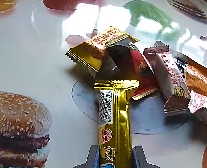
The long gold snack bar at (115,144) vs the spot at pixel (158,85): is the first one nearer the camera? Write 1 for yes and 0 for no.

1

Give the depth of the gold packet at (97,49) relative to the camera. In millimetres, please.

158 mm

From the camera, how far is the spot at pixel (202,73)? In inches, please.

7.2 in

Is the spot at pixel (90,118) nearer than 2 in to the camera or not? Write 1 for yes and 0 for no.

0

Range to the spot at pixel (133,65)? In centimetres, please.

15.3 cm

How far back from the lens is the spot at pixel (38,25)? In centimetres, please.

19.8 cm

